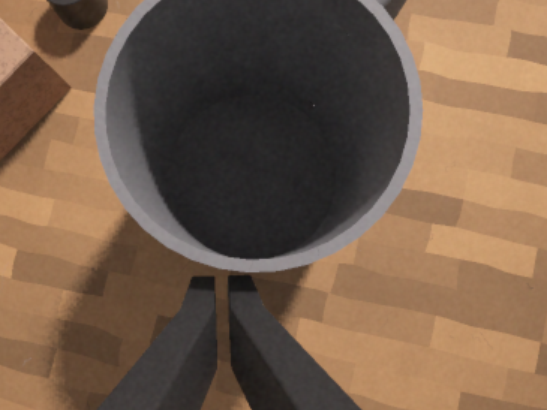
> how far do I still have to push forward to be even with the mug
0.106m.
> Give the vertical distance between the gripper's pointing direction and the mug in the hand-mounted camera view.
Up 0.043m.
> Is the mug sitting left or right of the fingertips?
Right.
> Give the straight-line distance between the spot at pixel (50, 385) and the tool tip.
0.126m.
